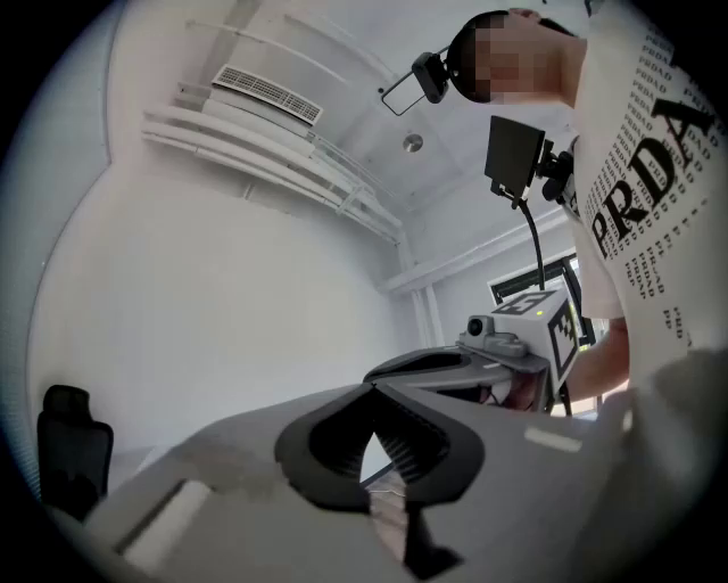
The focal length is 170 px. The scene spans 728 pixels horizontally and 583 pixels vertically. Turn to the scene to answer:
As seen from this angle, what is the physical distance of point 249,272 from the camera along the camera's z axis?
123.3cm

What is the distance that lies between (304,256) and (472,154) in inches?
98.75

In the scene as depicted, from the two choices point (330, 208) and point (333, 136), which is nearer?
point (333, 136)

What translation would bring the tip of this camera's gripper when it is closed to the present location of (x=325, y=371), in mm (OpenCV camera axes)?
(-362, 642, 1291)

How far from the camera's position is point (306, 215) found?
184.6 cm

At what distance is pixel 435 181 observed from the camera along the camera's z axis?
215.0cm

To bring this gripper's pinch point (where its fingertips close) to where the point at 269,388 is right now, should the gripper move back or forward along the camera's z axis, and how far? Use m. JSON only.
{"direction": "forward", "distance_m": 0.939}

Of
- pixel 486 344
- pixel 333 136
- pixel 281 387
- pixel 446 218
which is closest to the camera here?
pixel 486 344

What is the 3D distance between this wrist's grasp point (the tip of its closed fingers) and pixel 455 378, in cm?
5.9

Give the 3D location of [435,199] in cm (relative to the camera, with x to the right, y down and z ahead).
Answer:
(101.6, -137.3, 226.7)

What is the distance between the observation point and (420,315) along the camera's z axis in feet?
6.92

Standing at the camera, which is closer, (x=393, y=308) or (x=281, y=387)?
(x=281, y=387)

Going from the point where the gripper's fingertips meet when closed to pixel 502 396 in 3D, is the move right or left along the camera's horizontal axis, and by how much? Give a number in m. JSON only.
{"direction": "right", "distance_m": 0.101}

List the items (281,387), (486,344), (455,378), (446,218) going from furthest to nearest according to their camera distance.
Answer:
(446,218)
(281,387)
(486,344)
(455,378)

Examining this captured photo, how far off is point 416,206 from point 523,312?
2736 millimetres

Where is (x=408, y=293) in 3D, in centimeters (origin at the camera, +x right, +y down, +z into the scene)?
(61.6, 1.3, 244.5)

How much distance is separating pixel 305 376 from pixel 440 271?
170.4 cm

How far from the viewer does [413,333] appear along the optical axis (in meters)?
2.29

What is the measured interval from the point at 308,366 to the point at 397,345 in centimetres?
121.5

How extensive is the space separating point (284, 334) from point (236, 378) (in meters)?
0.49

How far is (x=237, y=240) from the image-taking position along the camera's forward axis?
122.2 cm

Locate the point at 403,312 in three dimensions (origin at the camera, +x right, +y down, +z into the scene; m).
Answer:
(0.536, 0.296, 2.460)

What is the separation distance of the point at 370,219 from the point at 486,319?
2092 millimetres

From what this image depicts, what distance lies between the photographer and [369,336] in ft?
6.18

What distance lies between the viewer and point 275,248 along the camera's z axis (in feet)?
4.79

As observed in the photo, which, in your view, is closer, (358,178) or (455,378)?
(455,378)

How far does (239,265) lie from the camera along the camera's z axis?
1.19 metres
